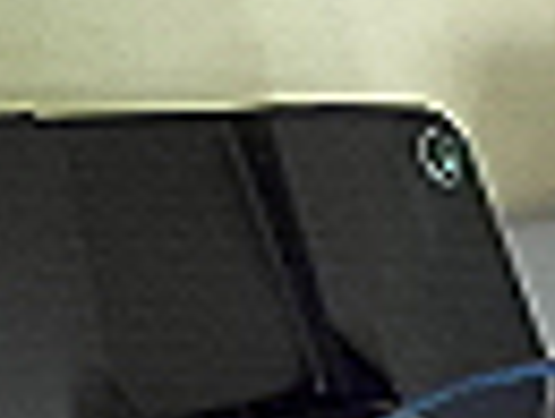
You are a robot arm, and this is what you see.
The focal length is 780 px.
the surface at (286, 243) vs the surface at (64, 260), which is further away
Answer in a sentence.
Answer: Of the surface at (286, 243) and the surface at (64, 260), the one farther from the camera is the surface at (286, 243).
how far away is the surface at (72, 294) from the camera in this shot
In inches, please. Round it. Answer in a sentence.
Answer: The surface at (72, 294) sits 20 inches from the camera.
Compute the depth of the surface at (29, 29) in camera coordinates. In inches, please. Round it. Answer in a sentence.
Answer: From where the picture was taken, the surface at (29, 29) is about 34 inches away.
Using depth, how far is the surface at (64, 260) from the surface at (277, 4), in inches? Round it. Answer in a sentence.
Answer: The segment joining the surface at (64, 260) and the surface at (277, 4) has a length of 27 inches.
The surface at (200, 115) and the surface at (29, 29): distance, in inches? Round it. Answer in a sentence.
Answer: As the crow flies, the surface at (200, 115) to the surface at (29, 29) is 12 inches.
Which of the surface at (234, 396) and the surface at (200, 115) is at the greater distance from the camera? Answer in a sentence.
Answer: Of the surface at (234, 396) and the surface at (200, 115), the one farther from the camera is the surface at (200, 115).
